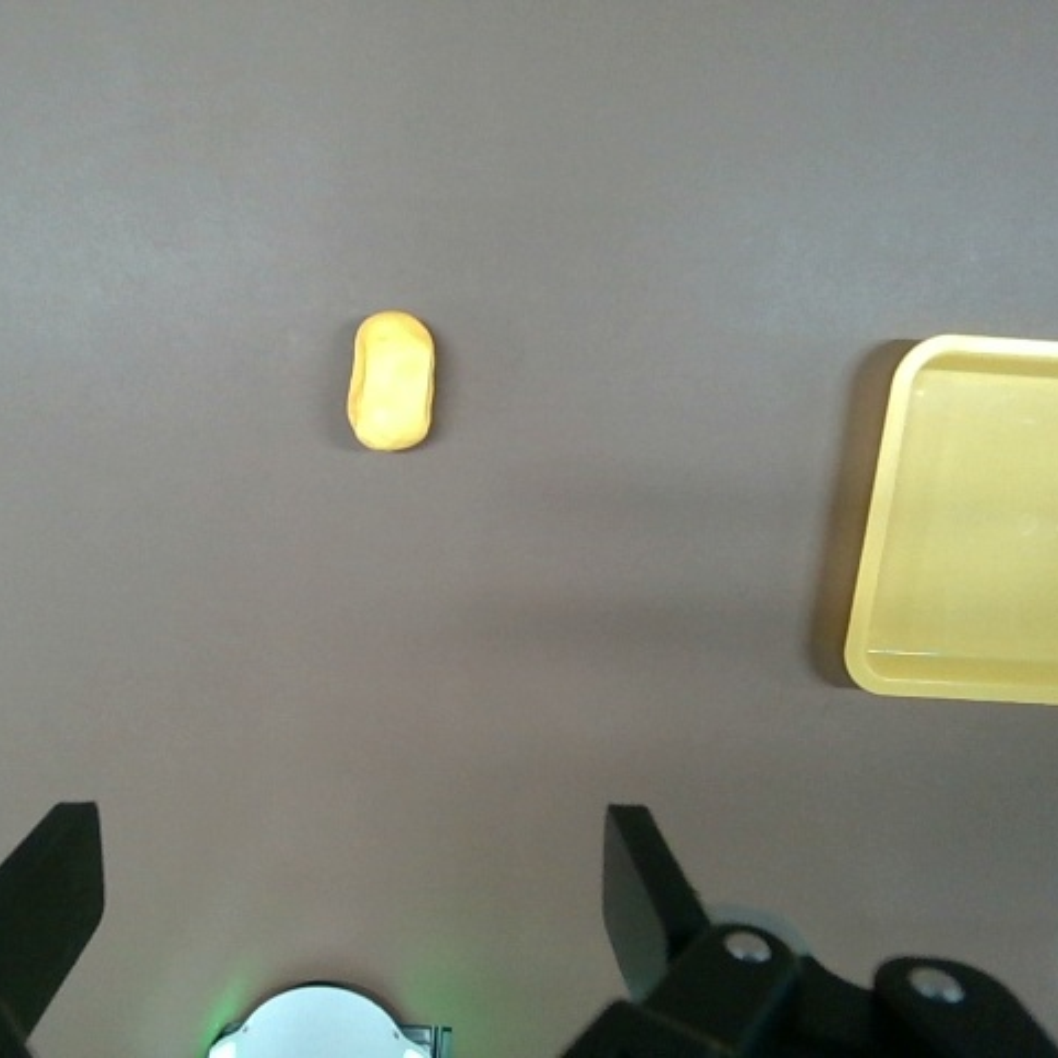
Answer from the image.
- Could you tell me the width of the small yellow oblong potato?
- about 5.4 cm
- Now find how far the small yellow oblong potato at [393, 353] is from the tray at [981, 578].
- about 46.8 cm
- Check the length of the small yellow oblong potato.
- about 9.2 cm
